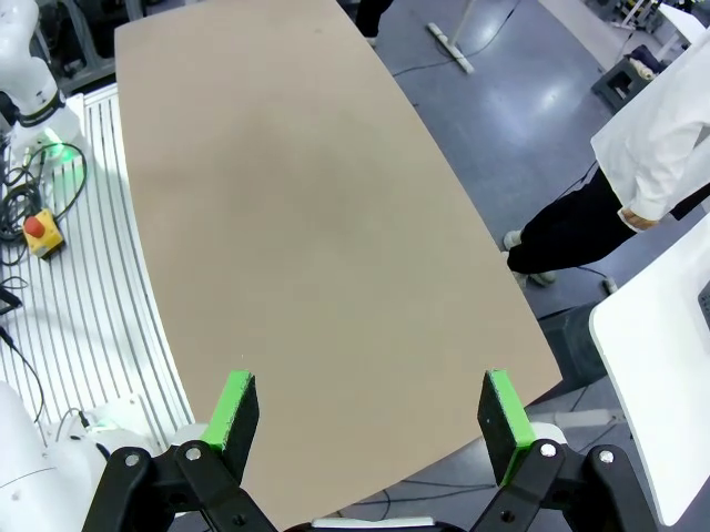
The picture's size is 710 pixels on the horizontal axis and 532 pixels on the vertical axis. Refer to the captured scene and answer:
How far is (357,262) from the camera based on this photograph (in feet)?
2.195

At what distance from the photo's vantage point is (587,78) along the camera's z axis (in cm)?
253.9

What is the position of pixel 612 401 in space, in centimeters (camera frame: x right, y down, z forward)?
(125.7, 62.1, 162.1)

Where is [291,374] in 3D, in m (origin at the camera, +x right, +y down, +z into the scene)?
(-0.099, 0.149, 0.589)

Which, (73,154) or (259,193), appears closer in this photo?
(259,193)

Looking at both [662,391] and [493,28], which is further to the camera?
[493,28]

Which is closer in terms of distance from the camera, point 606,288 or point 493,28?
point 606,288

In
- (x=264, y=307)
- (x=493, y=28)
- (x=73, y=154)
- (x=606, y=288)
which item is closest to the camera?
(x=264, y=307)

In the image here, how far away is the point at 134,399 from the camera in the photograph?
0.643 meters

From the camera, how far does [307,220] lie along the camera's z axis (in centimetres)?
68.0

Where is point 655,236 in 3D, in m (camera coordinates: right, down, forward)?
(1.916, -0.248, 2.070)

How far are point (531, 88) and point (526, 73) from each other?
0.146 meters

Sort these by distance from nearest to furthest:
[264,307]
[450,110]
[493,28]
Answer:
1. [264,307]
2. [450,110]
3. [493,28]

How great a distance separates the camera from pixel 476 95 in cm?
215.1

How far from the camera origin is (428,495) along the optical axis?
1.395m

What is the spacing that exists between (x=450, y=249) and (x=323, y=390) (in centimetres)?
33.4

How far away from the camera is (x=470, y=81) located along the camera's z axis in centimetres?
218.8

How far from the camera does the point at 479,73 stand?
2.238m

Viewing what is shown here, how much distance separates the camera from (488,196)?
1.891 metres

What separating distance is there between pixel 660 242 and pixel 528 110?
1217mm

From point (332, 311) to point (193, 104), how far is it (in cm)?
51.3

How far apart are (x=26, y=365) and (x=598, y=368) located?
1641 millimetres

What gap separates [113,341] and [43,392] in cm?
20.4
